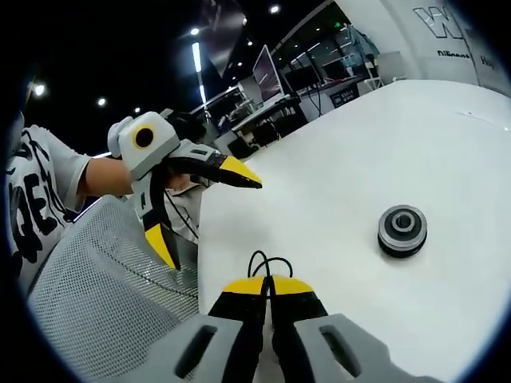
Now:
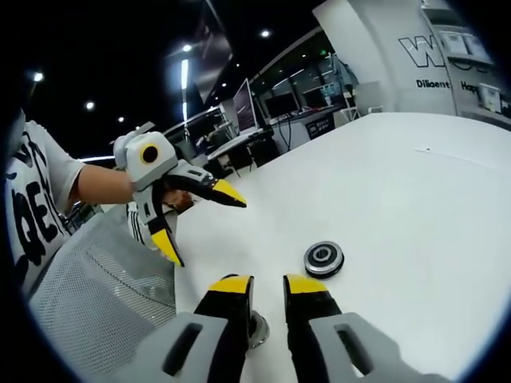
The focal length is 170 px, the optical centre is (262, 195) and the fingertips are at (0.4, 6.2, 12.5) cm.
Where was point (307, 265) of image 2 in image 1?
[384, 236]
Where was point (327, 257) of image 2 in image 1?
[411, 227]
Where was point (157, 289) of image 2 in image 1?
[183, 273]
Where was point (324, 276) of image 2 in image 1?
[404, 254]
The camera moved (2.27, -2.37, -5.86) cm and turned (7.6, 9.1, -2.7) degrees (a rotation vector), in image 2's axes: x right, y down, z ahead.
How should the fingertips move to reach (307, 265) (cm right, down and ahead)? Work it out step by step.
In image 1: (384, 236)
Lens distortion: too large to triangulate
Depth by eye ≈ 15.9 cm
Right of the camera ≈ 4.6 cm
Down from the camera ≈ 7.1 cm
Offset = (right, down, depth) - fingertips = (4.6, 7.1, 15.9) - (0.4, 6.2, 12.5) = (4.2, 0.9, 3.4) cm
Between the fingers? no
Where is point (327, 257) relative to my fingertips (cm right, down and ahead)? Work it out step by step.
In image 1: (411, 227)
Lens distortion: too large to triangulate
Depth by eye ≈ 15.3 cm
Right of the camera ≈ 6.5 cm
Down from the camera ≈ 6.2 cm
Offset = (right, down, depth) - fingertips = (6.5, 6.2, 15.3) - (0.4, 6.2, 12.5) = (6.1, 0.0, 2.8) cm
Between the fingers? no
